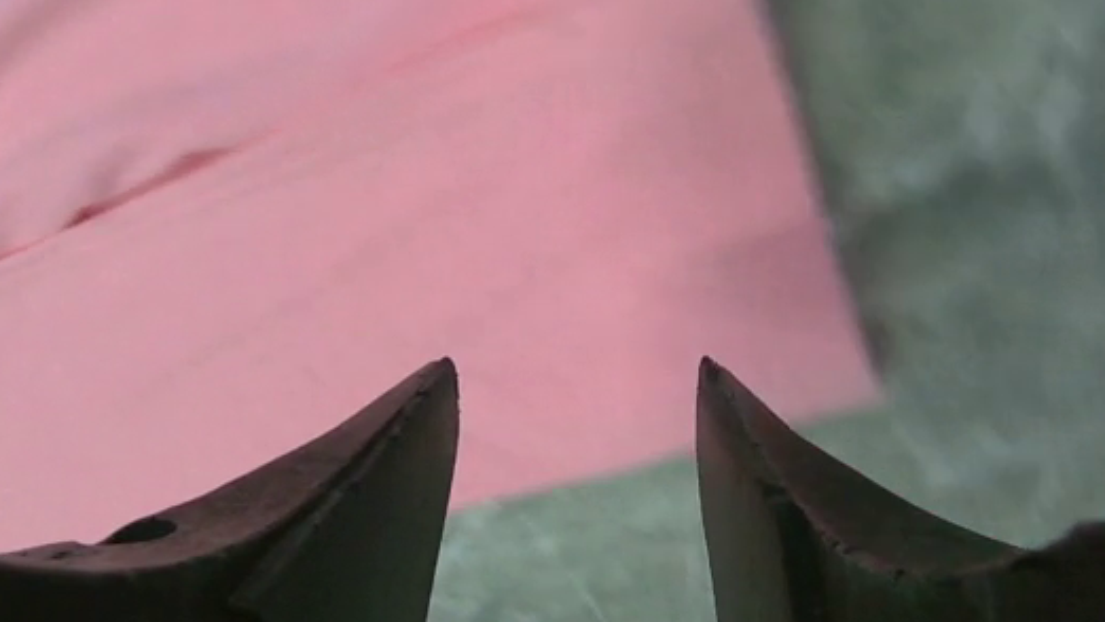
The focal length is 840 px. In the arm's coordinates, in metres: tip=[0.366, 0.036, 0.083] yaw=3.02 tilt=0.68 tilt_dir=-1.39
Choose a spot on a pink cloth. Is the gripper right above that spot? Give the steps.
Pink cloth: pixel (320, 85)
Going straight down, the gripper lands at: (649, 290)
Gap right in the image ~ -0.090 m
Gap up in the image ~ 0.052 m
Image right, in the arm's axes = (cos(yaw), sin(yaw)) = (cos(3.02), sin(3.02)) = (-0.993, 0.121)
Image up, in the arm's axes = (-sin(yaw), cos(yaw)) = (-0.121, -0.993)
Move = gap right * image right + gap up * image up = -0.090 * (-0.993, 0.121) + 0.052 * (-0.121, -0.993) = (0.083, -0.063) m
New position = tip + move = (0.366, 0.036) + (0.083, -0.063) = (0.449, -0.027) m
Distance to move = sqrt(0.083**2 + (-0.063)**2) = 0.104 m
Lined up (within 0.02 m)? 0.104 >= 0.02, so no
